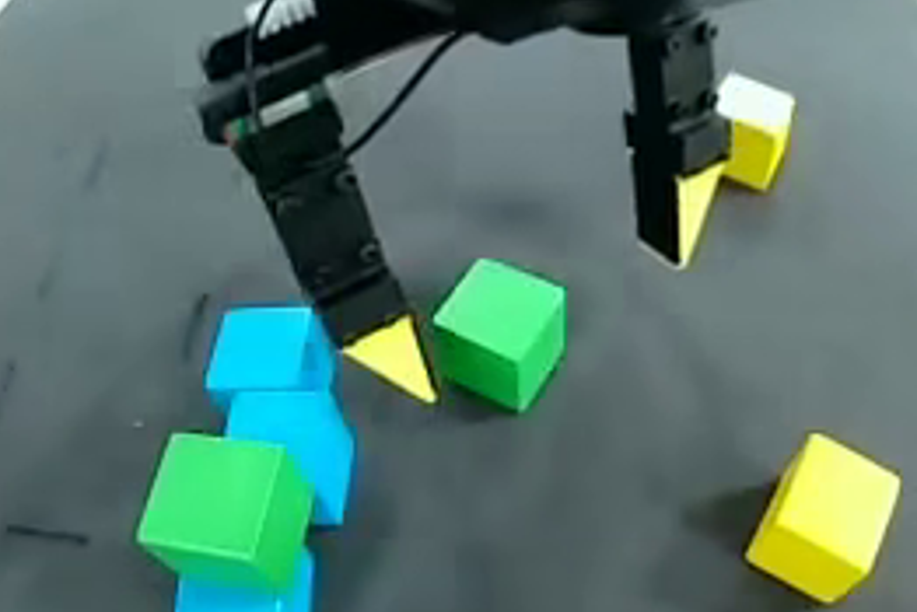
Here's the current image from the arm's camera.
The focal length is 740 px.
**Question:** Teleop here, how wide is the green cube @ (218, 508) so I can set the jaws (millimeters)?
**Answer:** 39

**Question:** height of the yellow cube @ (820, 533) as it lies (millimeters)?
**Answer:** 31

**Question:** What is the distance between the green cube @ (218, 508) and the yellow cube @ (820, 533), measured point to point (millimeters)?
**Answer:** 148

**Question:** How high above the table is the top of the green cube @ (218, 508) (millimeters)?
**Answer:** 59

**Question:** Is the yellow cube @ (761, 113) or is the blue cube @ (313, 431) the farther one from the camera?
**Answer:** yellow cube

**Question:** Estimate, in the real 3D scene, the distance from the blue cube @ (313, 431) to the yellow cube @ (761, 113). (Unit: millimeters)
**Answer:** 202

